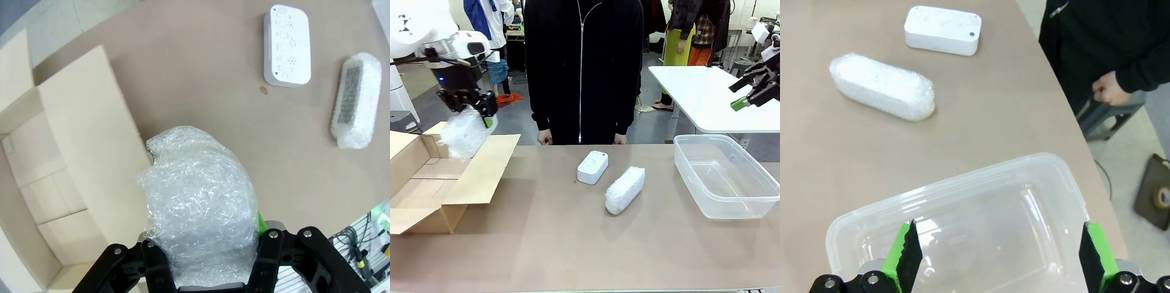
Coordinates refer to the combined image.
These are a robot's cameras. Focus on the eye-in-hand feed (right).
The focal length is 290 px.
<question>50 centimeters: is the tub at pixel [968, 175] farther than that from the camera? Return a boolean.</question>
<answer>false</answer>
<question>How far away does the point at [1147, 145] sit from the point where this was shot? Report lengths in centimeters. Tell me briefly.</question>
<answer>From the viewpoint of this photo, the point at [1147, 145] is 155 centimeters away.</answer>
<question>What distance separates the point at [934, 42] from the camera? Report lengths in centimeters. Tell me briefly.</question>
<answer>The distance from the camera to the point at [934, 42] is 50 centimeters.</answer>
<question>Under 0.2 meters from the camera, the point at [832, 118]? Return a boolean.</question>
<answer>false</answer>
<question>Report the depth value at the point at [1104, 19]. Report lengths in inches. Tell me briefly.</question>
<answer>From the lens, the point at [1104, 19] is about 21 inches away.</answer>
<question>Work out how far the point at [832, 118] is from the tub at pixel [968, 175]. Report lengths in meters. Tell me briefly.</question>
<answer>The point at [832, 118] and the tub at pixel [968, 175] are 0.27 meters apart.</answer>
